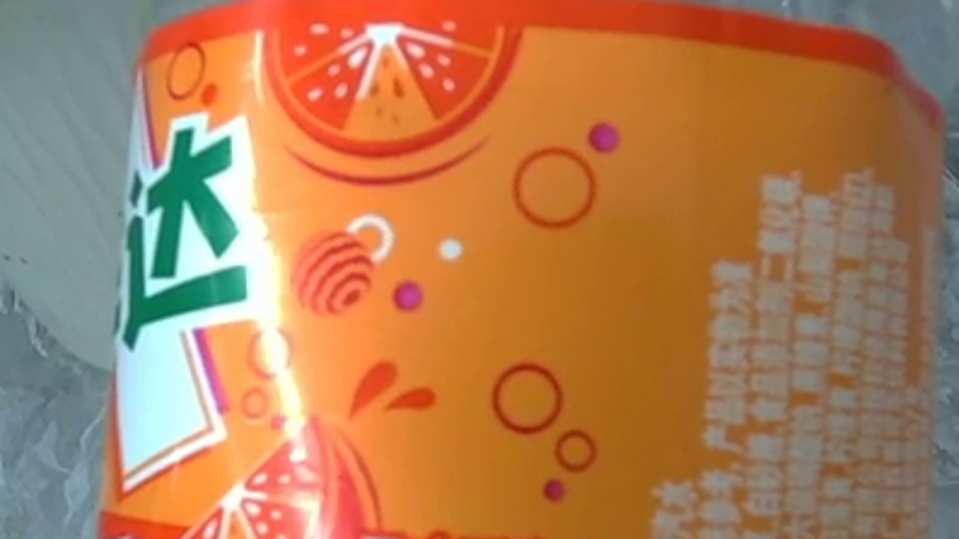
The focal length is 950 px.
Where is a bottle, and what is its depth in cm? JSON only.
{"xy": [554, 35], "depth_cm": 5.3}
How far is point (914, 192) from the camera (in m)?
0.06
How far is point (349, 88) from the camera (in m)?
0.05
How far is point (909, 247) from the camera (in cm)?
6.2
